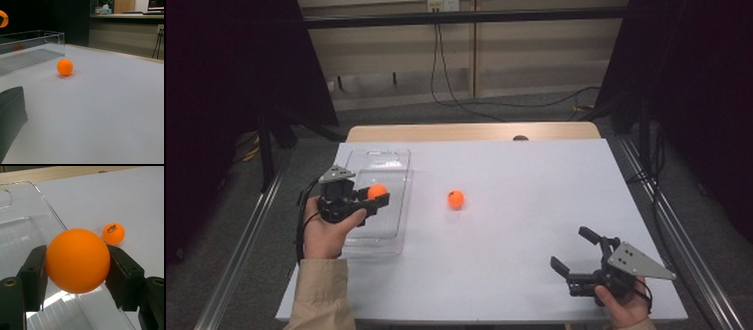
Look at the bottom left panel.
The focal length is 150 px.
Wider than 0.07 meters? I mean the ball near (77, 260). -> no
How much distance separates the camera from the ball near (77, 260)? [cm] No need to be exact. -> about 7 centimeters
